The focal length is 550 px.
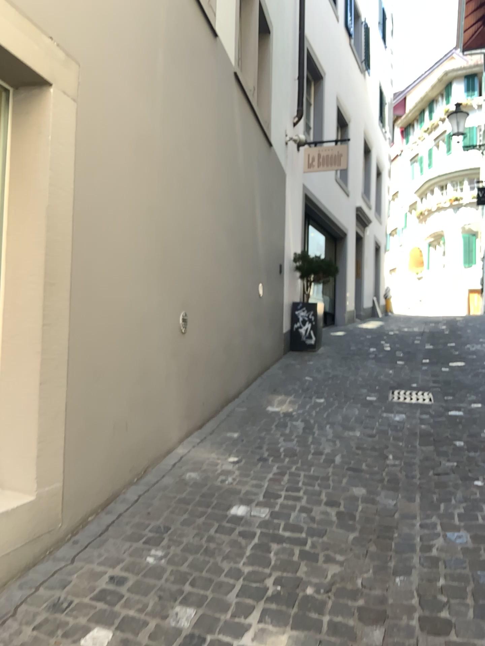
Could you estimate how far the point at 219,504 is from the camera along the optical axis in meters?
2.81

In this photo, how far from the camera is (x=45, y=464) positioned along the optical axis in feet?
7.52

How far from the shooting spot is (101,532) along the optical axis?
2486 mm

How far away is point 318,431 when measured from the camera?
4.12 meters

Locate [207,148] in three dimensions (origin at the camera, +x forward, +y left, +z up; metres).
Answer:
(4.35, 0.29, 1.38)

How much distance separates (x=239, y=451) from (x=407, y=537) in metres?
1.40

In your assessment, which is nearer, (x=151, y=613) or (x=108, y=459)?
(x=151, y=613)

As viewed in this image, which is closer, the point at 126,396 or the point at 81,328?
the point at 81,328

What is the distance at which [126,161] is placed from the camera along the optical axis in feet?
9.61

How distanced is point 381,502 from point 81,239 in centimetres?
201

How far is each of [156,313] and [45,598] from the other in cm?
175

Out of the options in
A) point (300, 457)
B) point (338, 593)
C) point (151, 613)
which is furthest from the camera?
point (300, 457)

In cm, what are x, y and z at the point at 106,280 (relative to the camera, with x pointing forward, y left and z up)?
(278, 70, 21)

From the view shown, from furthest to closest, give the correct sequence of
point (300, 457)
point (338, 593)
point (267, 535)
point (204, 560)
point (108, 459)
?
1. point (300, 457)
2. point (108, 459)
3. point (267, 535)
4. point (204, 560)
5. point (338, 593)

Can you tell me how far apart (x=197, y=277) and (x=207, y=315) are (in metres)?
0.41

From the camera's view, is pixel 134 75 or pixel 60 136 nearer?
pixel 60 136

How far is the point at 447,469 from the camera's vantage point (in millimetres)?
3275

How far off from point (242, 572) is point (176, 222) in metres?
2.29

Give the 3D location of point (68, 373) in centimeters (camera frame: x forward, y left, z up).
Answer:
(246, 79, -24)

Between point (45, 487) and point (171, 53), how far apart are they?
274cm

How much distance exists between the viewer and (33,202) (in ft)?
7.58

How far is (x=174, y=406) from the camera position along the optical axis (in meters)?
3.69

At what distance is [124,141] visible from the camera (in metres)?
2.89
